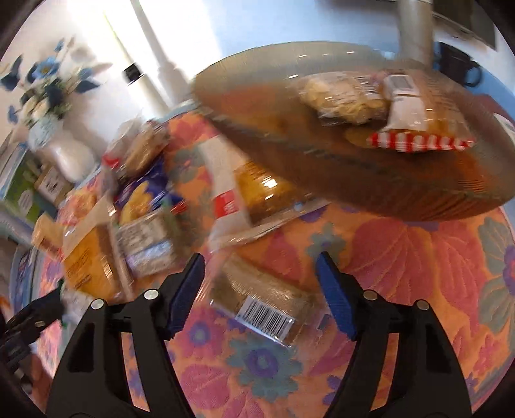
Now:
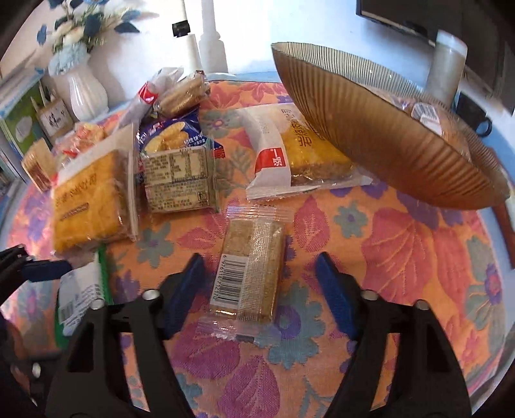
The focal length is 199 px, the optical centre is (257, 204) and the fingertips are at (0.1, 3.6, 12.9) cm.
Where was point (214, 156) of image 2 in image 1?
[176, 213]
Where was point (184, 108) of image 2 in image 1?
[147, 163]
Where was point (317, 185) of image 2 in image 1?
[280, 218]
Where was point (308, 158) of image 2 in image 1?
[263, 192]
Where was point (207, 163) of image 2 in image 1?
[168, 224]
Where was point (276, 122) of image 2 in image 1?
[230, 156]
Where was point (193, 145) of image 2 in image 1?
[156, 207]
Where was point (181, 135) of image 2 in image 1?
[146, 197]
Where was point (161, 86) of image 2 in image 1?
[119, 150]
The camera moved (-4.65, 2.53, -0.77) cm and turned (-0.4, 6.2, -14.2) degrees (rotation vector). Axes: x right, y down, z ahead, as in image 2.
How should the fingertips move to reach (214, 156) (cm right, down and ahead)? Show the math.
In image 1: (176, 213)
Lens distortion: small
With the camera's turn undone = (176, 213) rotated by (0.4, -6.2, 14.2) degrees = (150, 188)
Parallax in x = 150 - 214 = -64 px
Pixels from centre = 150 - 257 = -107 px
Depth = (focal length * move right - pixels from centre * move ahead) / parallax = (199 * (-4.65) - (-107) * (-0.77)) / (-64) = (-925.35 - 82.39) / (-64) = -1007.74 / (-64) = 15.7 cm
Right of the camera: about -3.6 cm
Down from the camera: about -3.9 cm
From the fingertips = (right, down, depth) - fingertips = (-3.6, -3.9, 15.7) - (0.1, 3.6, 12.9) = (-3.7, -7.5, 2.8) cm
Between the fingers? no
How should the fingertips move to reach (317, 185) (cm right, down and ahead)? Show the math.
In image 1: (280, 218)
Lens distortion: small
With the camera's turn undone = (280, 218) rotated by (0.4, -6.2, 14.2) degrees = (255, 219)
Parallax in x = 255 - 317 = -62 px
Pixels from centre = 255 - 257 = -2 px
Depth = (focal length * move right - pixels from centre * move ahead) / parallax = (199 * (-4.65) - (-2) * (-0.77)) / (-62) = (-925.35 - 1.54) / (-62) = -926.89 / (-62) = 14.9 cm
Right of the camera: about 4.7 cm
Down from the camera: about -1.5 cm
From the fingertips = (right, down, depth) - fingertips = (4.7, -1.5, 14.9) - (0.1, 3.6, 12.9) = (4.6, -5.1, 2.0) cm
Between the fingers? no
